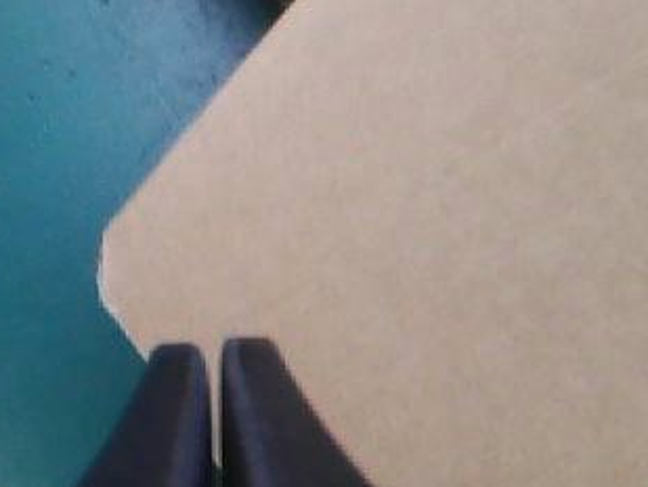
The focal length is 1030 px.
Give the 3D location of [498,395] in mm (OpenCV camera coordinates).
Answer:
(42, 37, 267)

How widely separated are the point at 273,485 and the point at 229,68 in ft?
0.878

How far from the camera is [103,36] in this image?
1.118 ft

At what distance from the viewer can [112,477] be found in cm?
8.8

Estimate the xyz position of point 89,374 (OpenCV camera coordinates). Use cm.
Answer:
(-7.5, 4.2, 33.1)

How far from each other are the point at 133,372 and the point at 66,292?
3.4cm

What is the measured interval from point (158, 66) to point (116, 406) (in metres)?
0.112

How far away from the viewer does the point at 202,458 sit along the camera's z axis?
95mm

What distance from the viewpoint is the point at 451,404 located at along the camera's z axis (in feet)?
0.873

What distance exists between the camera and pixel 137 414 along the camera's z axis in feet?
0.323

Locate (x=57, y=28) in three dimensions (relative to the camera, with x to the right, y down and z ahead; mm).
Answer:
(-90, -73, 340)

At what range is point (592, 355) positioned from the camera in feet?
0.880

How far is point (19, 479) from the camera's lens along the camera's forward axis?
32.8 centimetres

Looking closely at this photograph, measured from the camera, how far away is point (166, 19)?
342mm

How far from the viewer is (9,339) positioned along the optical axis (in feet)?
1.086
